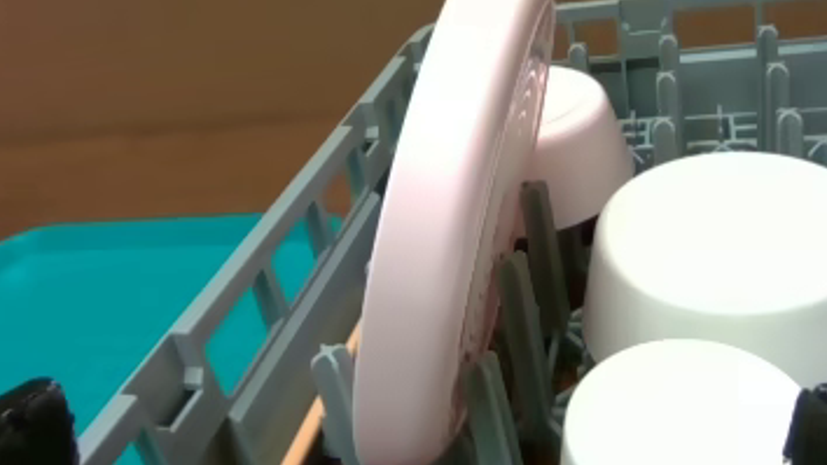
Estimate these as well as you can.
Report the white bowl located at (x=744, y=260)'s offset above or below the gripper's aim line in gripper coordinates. down: 6.5 cm
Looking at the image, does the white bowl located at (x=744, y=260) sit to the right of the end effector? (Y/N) Y
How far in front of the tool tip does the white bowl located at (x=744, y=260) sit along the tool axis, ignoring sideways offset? around 13.6 cm
